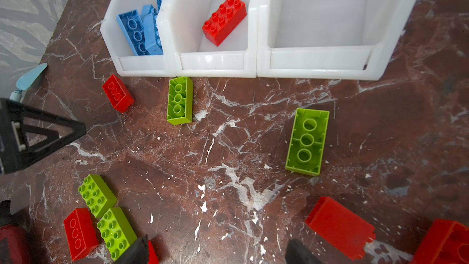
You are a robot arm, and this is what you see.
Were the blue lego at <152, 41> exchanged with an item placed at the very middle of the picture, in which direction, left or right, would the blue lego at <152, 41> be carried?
Right
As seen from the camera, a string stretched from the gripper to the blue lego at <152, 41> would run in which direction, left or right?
Left
